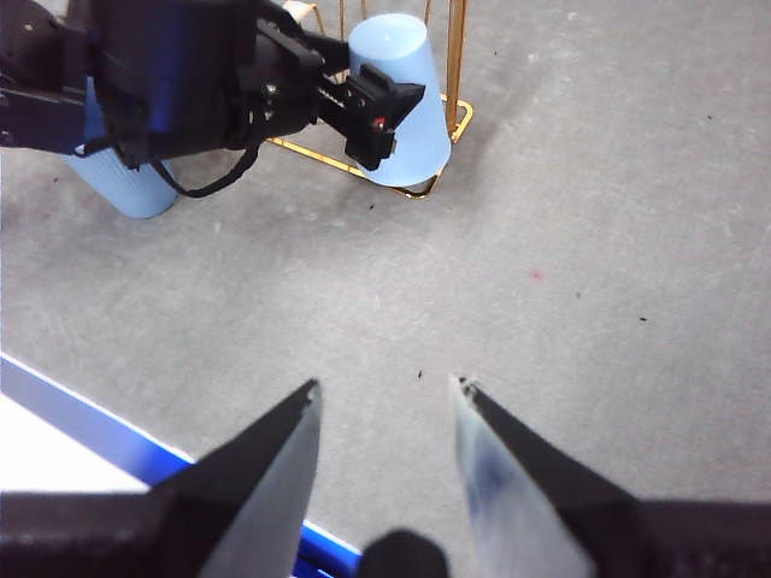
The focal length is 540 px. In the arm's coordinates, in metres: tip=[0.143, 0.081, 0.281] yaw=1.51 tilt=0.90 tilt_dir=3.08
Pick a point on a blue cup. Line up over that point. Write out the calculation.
Blue cup: at (392, 42)
Spot straight below the gripper: (389, 528)
Gap right in the image ≈ -0.004 m
Gap up in the image ≈ 0.294 m
Image right, in the arm's axes = (cos(yaw), sin(yaw)) = (cos(1.51), sin(1.51)) = (0.061, 0.998)
Image up, in the arm's axes = (-sin(yaw), cos(yaw)) = (-0.998, 0.061)
Move = gap right · image right + gap up · image up = -0.004 · (0.061, 0.998) + 0.294 · (-0.998, 0.061) = (-0.294, 0.014) m
New position = tip + move = (0.143, 0.081) + (-0.294, 0.014) = (-0.151, 0.095) m
Length of the move = √((-0.294)² + 0.014²) = 0.294 m
Lined up before moving (within 0.02 m)? 0.294 ≥ 0.02, so no
